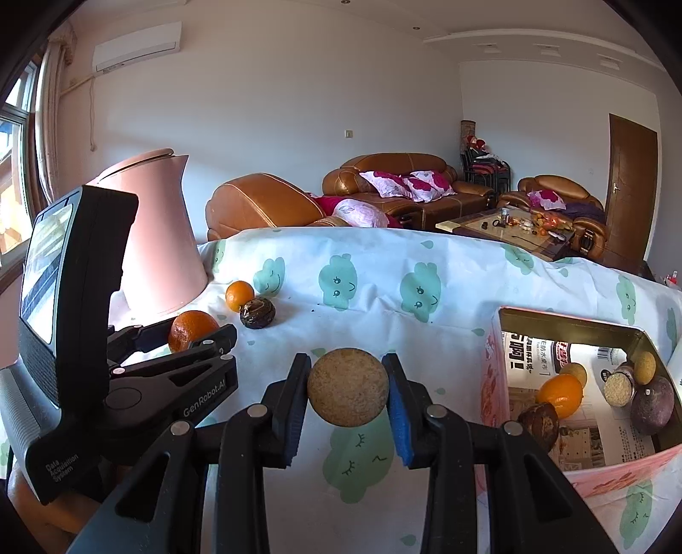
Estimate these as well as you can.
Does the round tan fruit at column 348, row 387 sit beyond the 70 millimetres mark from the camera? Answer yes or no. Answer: yes
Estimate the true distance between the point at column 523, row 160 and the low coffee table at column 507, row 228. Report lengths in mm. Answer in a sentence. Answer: The low coffee table at column 507, row 228 lies at a distance from the point at column 523, row 160 of about 2742 millimetres.
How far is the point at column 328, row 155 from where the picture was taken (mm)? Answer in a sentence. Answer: In camera coordinates, the point at column 328, row 155 has a depth of 2438 millimetres.
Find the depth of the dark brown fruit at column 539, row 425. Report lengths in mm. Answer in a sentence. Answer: The distance from the camera to the dark brown fruit at column 539, row 425 is 111 millimetres.
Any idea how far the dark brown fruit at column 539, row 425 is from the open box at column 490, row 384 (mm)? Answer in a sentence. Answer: Measured point to point, the dark brown fruit at column 539, row 425 and the open box at column 490, row 384 are 49 millimetres apart.
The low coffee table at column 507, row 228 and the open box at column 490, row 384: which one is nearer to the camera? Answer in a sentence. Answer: In the depth comparison of the low coffee table at column 507, row 228 and the open box at column 490, row 384, the closer one is the open box.
